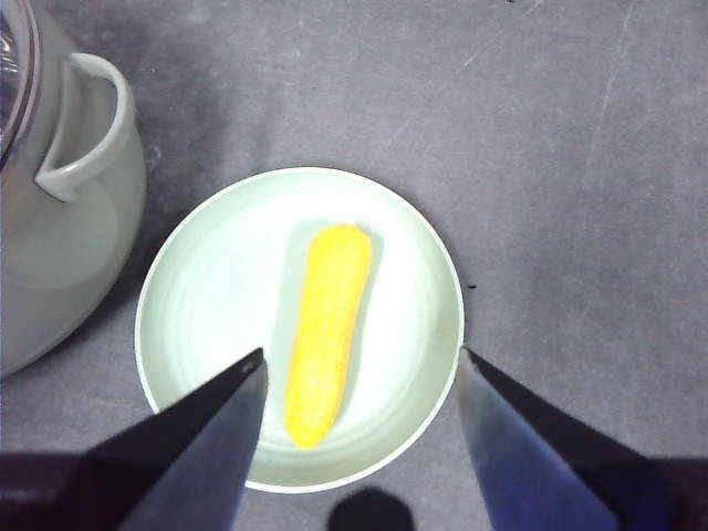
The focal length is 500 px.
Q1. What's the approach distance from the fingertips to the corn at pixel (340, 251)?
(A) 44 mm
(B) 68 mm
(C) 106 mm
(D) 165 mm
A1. D

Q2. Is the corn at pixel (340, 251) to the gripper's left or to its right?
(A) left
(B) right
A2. A

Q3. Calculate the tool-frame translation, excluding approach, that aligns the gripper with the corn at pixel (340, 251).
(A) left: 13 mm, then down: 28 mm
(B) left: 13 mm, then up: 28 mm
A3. A

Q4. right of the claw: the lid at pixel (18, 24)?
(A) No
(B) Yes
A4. A

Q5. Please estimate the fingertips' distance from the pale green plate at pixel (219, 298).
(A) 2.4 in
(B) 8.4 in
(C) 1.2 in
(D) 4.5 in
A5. B

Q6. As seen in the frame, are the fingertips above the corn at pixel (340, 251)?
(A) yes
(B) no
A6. B

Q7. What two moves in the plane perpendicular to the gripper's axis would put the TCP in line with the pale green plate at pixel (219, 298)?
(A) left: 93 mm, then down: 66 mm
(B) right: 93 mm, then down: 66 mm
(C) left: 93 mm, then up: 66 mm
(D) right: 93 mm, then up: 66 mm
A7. A

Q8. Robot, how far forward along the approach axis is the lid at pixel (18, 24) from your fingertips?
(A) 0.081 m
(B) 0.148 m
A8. B

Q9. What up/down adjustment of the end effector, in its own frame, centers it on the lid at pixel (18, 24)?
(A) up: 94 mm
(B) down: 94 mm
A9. A

